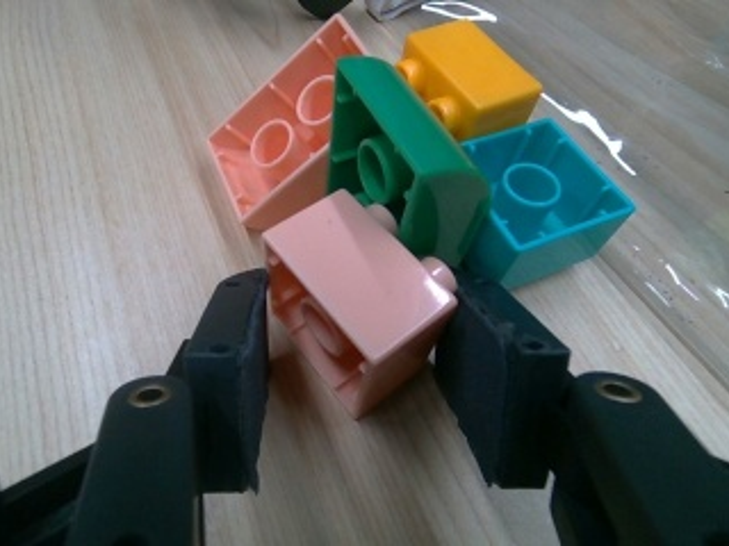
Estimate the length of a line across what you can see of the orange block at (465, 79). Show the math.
Physical size ≈ 3.4 cm
Edges: (418, 32), (513, 127)
Size in the image = sqrt((513 - 418)^2 + (127 - 32)^2) = 134 px
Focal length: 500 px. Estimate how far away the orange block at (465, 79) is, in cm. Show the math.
Depth = focal length * physical size / size in the image = 500 * 3.4 / 134 = 12.7 cm
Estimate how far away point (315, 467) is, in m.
0.099
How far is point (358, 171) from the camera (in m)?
0.084
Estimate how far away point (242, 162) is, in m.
0.131
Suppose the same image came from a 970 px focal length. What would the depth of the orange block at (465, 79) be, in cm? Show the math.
Depth = focal length * physical size / size in the image = 970 * 3.4 / 134 = 24.6 cm
